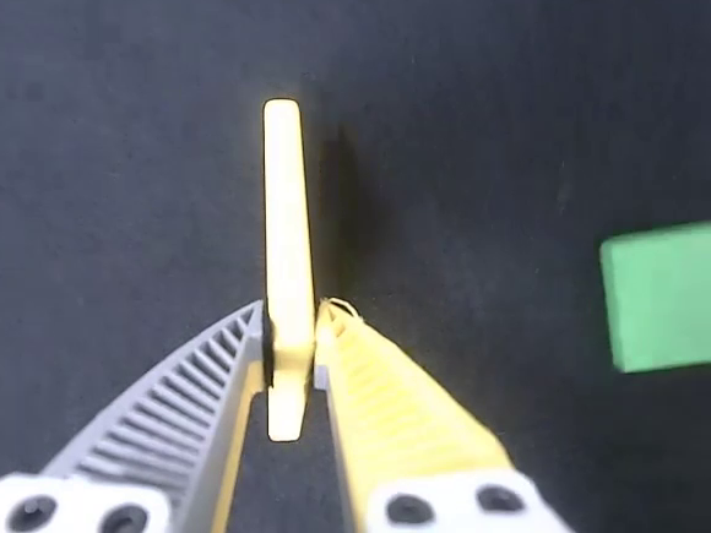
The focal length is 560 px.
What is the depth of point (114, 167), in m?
0.166
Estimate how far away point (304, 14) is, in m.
0.149
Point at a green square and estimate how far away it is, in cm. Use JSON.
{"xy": [658, 298], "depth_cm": 14.3}
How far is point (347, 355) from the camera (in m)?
0.111
